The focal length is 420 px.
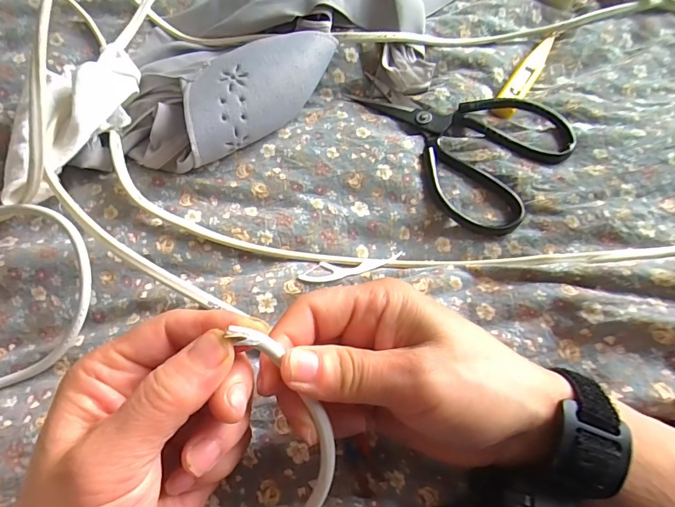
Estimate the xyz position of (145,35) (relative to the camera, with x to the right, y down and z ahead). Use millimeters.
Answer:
(-165, -187, 361)

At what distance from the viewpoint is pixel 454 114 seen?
1.105 ft

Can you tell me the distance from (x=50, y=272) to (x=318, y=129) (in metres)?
0.212

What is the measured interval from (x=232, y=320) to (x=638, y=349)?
0.754 ft

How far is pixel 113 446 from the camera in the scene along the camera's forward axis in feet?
0.457

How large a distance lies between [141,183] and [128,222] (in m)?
0.031

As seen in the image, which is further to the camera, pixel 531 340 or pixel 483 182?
pixel 483 182

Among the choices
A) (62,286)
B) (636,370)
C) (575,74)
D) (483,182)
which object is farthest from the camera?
(575,74)

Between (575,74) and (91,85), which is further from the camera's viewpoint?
(575,74)

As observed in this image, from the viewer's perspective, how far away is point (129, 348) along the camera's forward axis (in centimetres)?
16.9

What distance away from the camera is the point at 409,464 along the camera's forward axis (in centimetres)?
22.5

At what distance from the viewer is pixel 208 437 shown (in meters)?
0.161

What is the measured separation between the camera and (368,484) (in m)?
0.216

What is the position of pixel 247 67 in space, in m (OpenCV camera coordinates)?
(-0.065, -0.134, 0.303)

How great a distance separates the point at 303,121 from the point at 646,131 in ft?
0.835

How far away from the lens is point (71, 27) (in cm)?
35.4

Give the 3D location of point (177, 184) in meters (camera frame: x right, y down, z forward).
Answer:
(-0.116, -0.050, 0.305)

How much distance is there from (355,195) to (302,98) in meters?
0.085

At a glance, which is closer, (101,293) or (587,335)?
(587,335)

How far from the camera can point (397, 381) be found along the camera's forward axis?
166 millimetres

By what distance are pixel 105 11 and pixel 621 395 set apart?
0.478 meters

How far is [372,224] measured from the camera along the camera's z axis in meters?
0.306

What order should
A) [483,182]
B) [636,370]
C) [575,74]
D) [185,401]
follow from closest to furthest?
1. [185,401]
2. [636,370]
3. [483,182]
4. [575,74]
